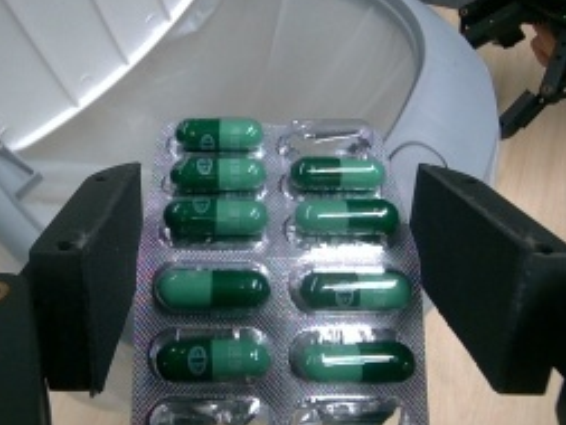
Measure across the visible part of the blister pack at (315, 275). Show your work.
Real span ≈ 5.3 cm
Edges: (137, 275), (417, 275)
Span in the image = 417 - 137 = 280 px
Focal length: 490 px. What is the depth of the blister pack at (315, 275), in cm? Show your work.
Depth = focal length * real span / span in the image = 490 * 5.3 / 280 = 9.3 cm
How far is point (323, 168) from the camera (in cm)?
9.8
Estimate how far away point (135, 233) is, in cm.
9.1
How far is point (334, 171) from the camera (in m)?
0.10
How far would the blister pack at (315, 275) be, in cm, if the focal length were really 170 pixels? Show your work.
Depth = focal length * real span / span in the image = 170 * 5.3 / 280 = 3.2 cm
